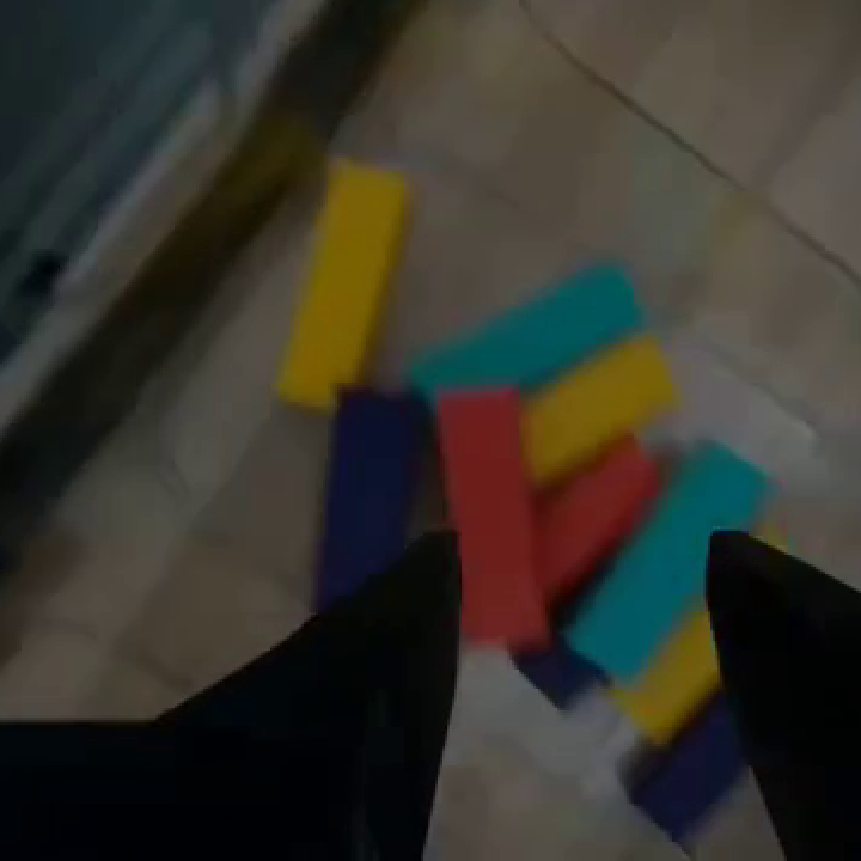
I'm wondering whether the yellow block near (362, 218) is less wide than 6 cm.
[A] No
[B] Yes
B
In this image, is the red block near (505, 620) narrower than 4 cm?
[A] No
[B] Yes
B
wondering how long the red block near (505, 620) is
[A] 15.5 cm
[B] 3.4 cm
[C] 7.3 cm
C
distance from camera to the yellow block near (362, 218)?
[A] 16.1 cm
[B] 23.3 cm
B
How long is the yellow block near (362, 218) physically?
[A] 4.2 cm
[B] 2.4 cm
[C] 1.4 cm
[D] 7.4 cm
D
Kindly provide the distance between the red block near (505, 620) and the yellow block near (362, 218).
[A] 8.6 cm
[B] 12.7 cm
B
